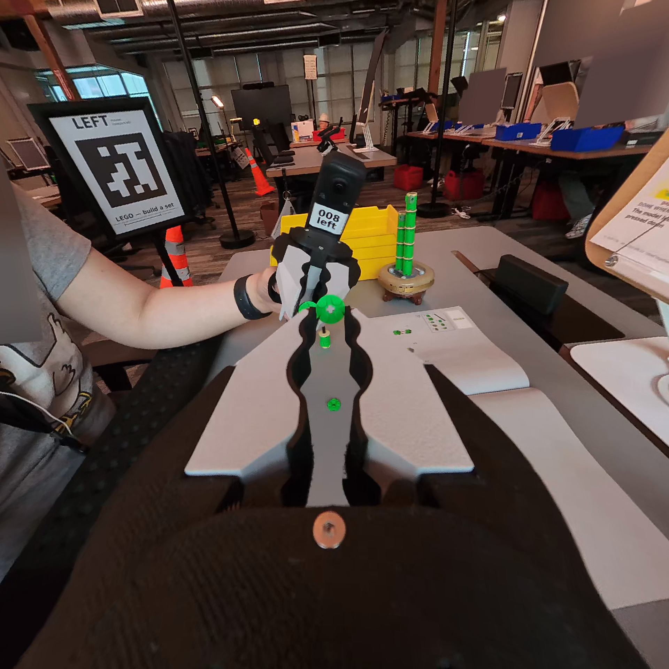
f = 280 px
Tell me the distance between the camera and the green round plate near (332, 405).
Options: 0.513 metres | 0.246 metres | 0.740 metres | 0.356 metres
0.356 metres
Compare the depth of the green round brick near (329, 308) and pixel (628, 340); which is closer to the camera?
Options: the green round brick near (329, 308) | pixel (628, 340)
the green round brick near (329, 308)
Can you tell if pixel (537, 480) is more than 0.1 metres away from the camera?
Options: Yes | No
No
How far away does pixel (658, 666) sit from the point where this was shot?
Options: 0.362 metres | 0.175 metres | 0.251 metres
0.175 metres
Any idea how far the green round plate near (332, 405) is from the green round brick near (329, 308)?
Options: 0.233 metres | 0.116 metres
0.233 metres
Depth to pixel (25, 157), please.
Options: 5.090 metres | 8.122 metres | 3.190 metres | 12.960 metres
3.190 metres
Say whether pixel (492, 149) is located less than 1 metre from the camera that shot this.
Options: Yes | No
No
How far from the camera would you say pixel (622, 150) is?
Options: 2.955 metres | 9.802 metres | 1.622 metres | 5.381 metres
1.622 metres
